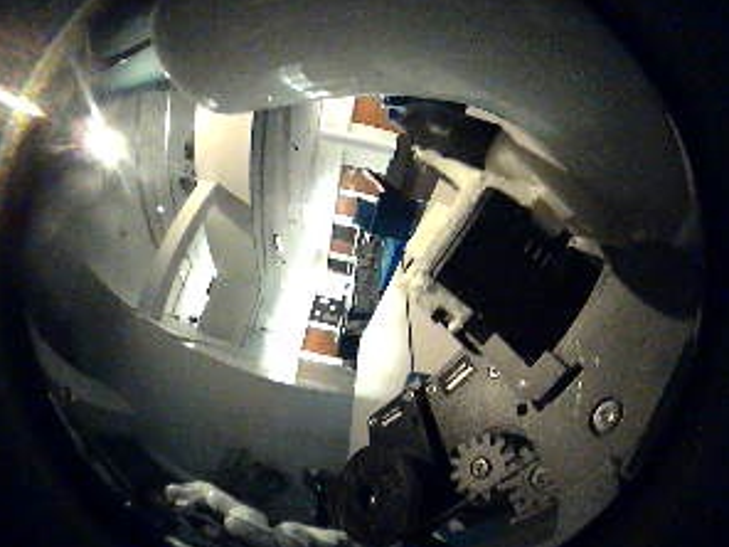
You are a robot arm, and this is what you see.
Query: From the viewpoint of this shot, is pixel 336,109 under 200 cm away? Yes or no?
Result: no
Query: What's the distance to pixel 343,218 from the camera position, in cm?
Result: 634 cm
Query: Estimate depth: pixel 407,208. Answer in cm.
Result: 163 cm
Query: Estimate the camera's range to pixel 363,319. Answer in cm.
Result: 250 cm
